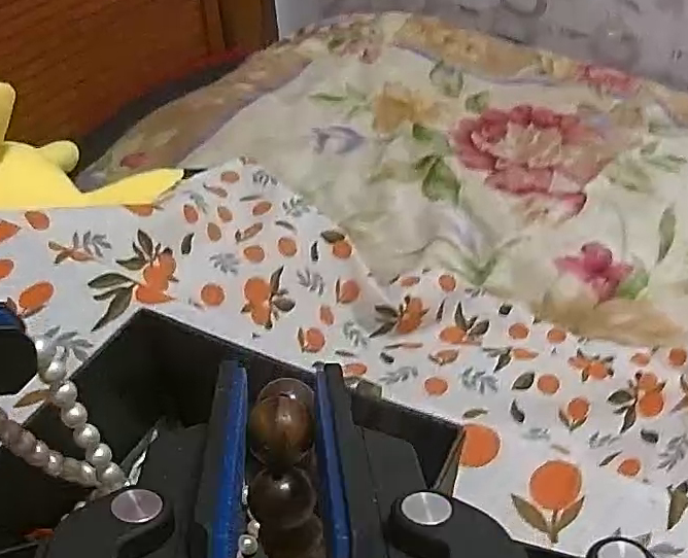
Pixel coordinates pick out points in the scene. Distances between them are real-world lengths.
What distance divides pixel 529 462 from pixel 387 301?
41.1cm

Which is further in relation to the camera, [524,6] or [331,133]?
[524,6]

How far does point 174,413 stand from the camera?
251mm

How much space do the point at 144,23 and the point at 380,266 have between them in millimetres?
666

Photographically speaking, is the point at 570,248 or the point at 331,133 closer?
the point at 570,248

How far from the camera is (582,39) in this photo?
5.771 ft

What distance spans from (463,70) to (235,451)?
1.17 m

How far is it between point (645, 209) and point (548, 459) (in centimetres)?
70.4

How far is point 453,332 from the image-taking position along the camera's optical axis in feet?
2.14

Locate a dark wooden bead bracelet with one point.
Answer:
(284, 492)

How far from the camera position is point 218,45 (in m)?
1.23

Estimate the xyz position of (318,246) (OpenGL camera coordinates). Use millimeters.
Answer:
(-25, 33, -638)

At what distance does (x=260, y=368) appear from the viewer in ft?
0.69

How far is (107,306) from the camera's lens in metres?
0.32

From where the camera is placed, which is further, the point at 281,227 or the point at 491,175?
the point at 491,175

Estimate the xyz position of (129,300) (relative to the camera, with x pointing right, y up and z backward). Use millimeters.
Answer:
(-111, -12, -318)

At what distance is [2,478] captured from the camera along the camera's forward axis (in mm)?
184

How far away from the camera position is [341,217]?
0.83 m
